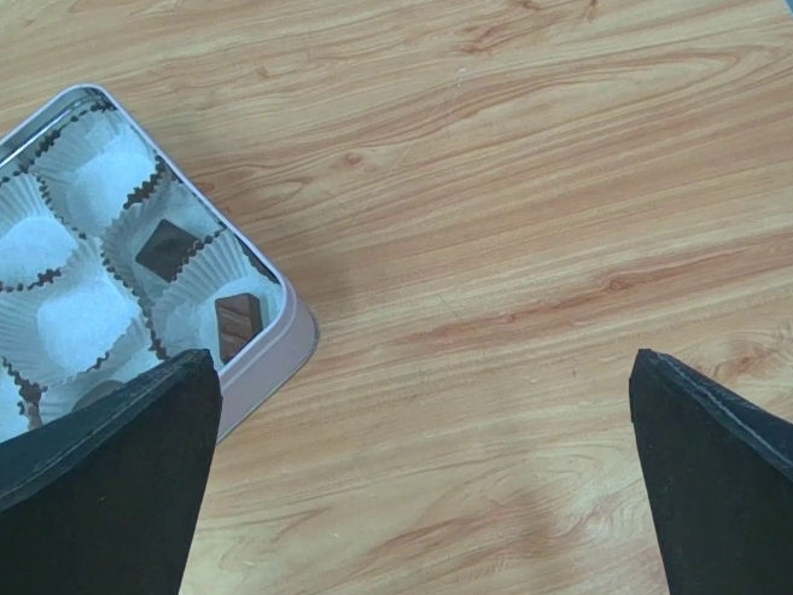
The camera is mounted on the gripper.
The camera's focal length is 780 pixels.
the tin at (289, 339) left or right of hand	left
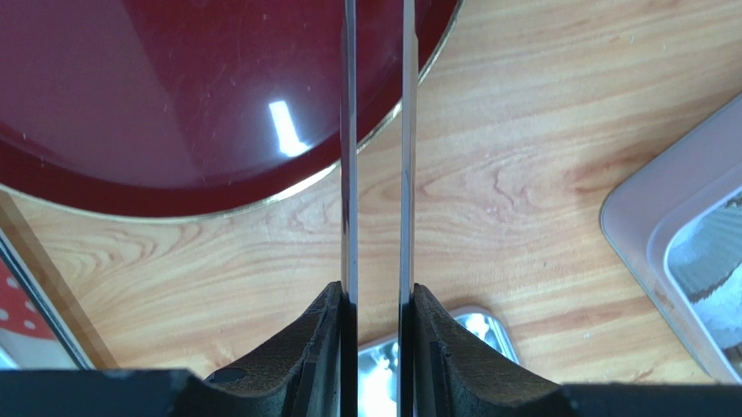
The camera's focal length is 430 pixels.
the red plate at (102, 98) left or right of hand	left
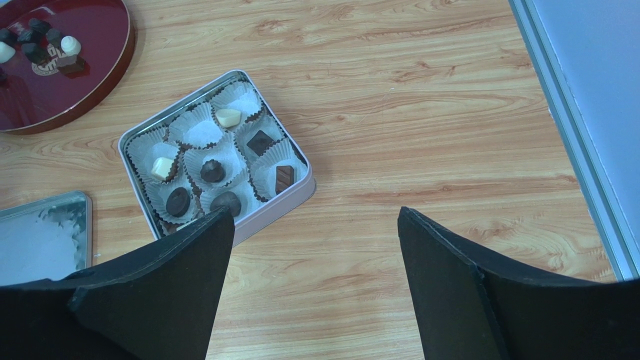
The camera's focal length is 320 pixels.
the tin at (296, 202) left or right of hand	left
